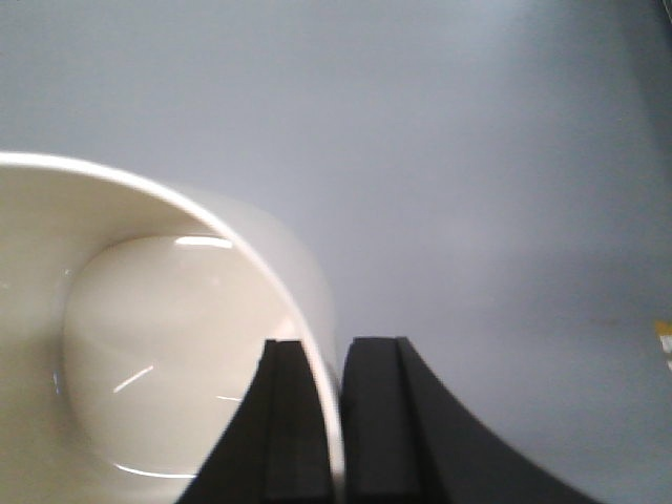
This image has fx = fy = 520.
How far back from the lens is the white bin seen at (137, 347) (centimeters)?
Approximately 16.1 cm

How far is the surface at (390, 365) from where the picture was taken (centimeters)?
Approximately 10.3 cm

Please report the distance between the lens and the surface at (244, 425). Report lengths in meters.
Approximately 0.084 m

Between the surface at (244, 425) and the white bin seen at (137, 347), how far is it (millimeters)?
Approximately 90 mm

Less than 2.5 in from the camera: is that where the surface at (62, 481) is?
Nope

